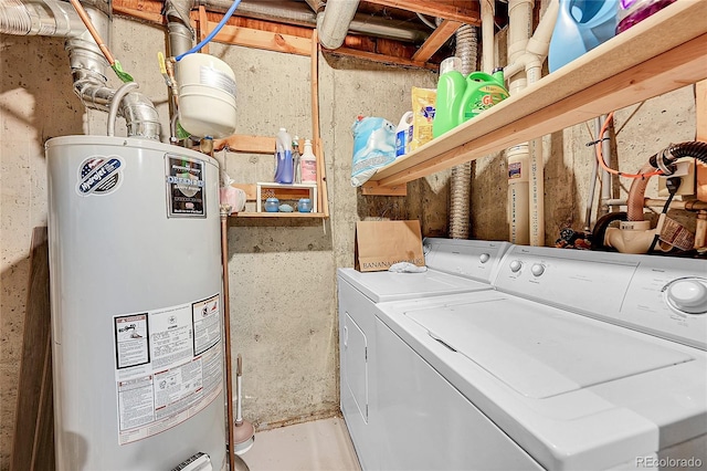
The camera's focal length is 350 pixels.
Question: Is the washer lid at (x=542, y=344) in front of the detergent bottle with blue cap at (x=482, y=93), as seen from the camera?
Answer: Yes.

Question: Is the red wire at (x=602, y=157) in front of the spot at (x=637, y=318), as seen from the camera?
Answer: No.

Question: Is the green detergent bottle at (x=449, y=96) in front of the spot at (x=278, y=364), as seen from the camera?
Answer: Yes.

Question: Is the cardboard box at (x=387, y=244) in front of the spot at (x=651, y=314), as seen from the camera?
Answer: No.

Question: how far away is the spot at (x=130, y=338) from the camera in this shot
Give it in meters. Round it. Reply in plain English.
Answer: Measured from the camera, the spot at (x=130, y=338) is 0.92 m away.

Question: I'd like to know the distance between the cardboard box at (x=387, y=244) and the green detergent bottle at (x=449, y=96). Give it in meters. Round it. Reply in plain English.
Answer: Measured point to point, the cardboard box at (x=387, y=244) and the green detergent bottle at (x=449, y=96) are 0.76 m apart.

